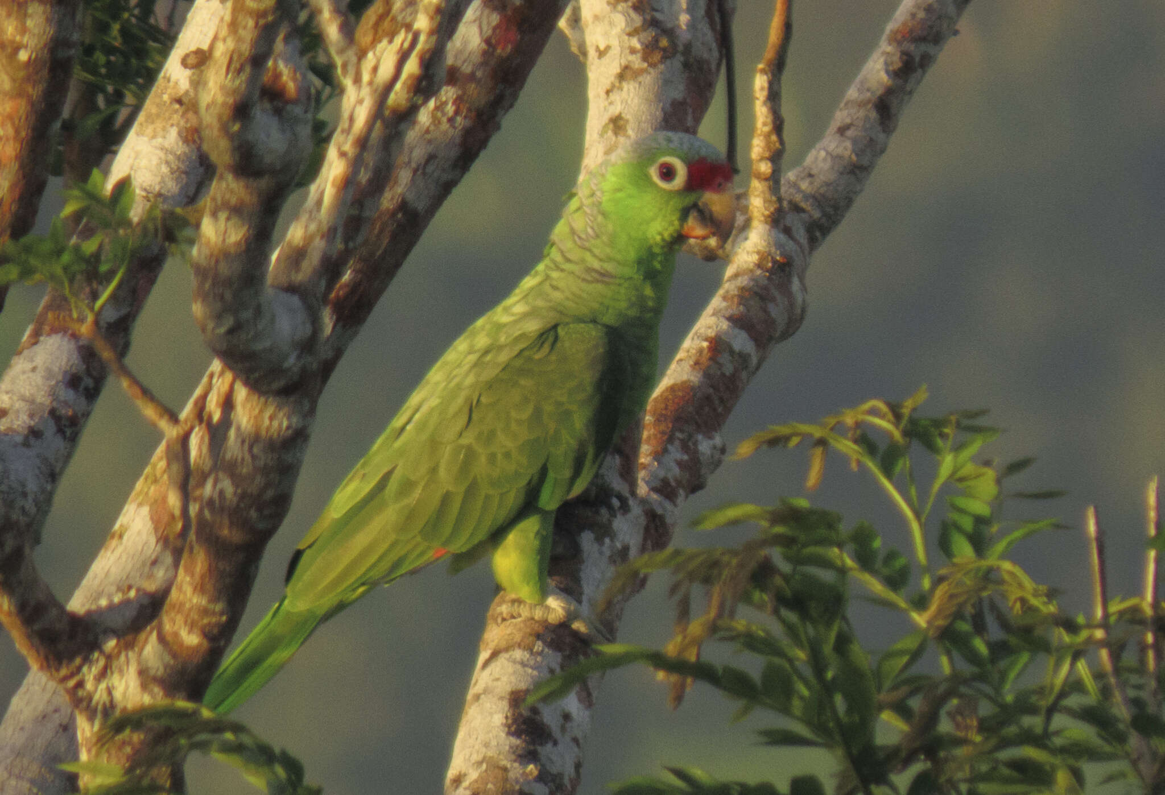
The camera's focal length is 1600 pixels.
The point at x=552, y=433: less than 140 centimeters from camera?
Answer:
yes
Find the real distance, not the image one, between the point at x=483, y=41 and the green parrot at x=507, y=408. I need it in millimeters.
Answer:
155
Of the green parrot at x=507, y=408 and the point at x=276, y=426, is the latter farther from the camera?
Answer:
no
